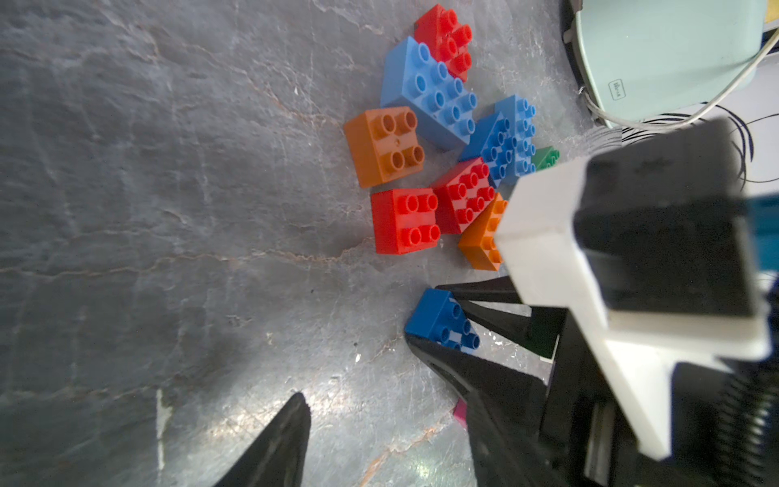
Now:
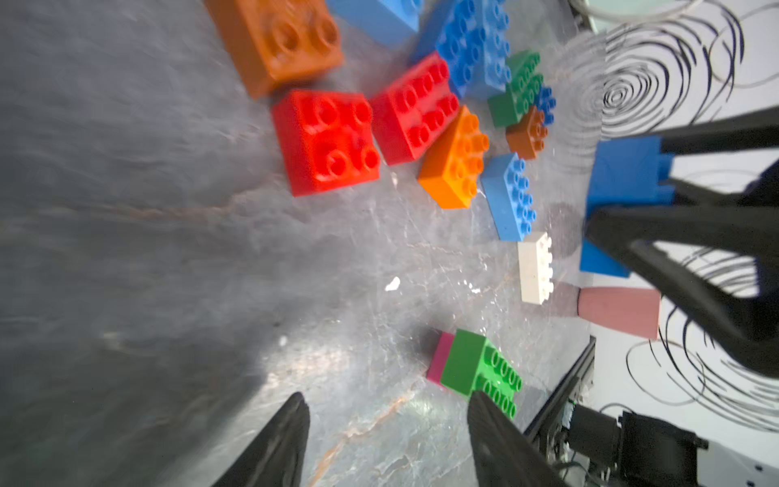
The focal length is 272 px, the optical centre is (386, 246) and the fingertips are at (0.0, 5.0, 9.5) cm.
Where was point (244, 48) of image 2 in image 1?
[368, 163]
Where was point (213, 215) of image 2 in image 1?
[331, 262]
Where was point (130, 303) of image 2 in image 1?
[282, 315]
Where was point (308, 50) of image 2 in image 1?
[406, 166]
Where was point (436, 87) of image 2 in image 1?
[479, 182]
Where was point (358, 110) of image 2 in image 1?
[429, 201]
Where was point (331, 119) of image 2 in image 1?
[414, 208]
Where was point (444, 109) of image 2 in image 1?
[484, 197]
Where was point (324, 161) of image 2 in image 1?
[407, 235]
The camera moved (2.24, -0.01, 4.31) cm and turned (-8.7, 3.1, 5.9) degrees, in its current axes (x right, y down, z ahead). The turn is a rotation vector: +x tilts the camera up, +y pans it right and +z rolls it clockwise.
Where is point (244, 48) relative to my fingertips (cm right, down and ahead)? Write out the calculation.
Same point in image 1: (368, 163)
Lens distortion: small
Without the rotation = (368, 163) rotated by (8.7, -3.1, -5.9) degrees = (340, 118)
Parallax in x = 340 - 244 = 96 px
Pixels from centre = 340 - 386 = -46 px
Depth = (focal length · move right - pixels from centre · move ahead) / parallax = (272 · 2.24 - (-46) · 4.31) / 96 = (609.28 - (-198.26)) / 96 = 807.54 / 96 = 8.4 cm
Right of the camera ≈ -4.4 cm
Down from the camera ≈ -5.8 cm
From the fingertips = (right, down, depth) - fingertips = (-4.4, -5.8, 8.4) - (0.0, 5.0, 9.5) = (-4.4, -10.8, -1.1) cm
Between the fingers? no
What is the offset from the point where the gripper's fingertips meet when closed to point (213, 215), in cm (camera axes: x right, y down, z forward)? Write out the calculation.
Same point in image 1: (331, 262)
Lens distortion: small
Without the rotation = (331, 262) rotated by (8.7, -3.1, -5.9) degrees = (315, 227)
Parallax in x = 315 - 213 = 102 px
Pixels from centre = 315 - 386 = -71 px
Depth = (focal length · move right - pixels from centre · move ahead) / parallax = (272 · 2.24 - (-71) · 4.31) / 102 = (609.28 - (-306.01)) / 102 = 915.29 / 102 = 9.0 cm
Right of the camera = (x - centre x) · depth / focal length = (213 - 386) · 9.0 / 272 = -5.7 cm
Down from the camera = (y - centre y) · depth / focal length = (215 - 246) · 9.0 / 272 = -1.0 cm
From the fingertips = (right, down, depth) - fingertips = (-5.7, -1.0, 9.0) - (0.0, 5.0, 9.5) = (-5.7, -6.0, -0.5) cm
Between the fingers? no
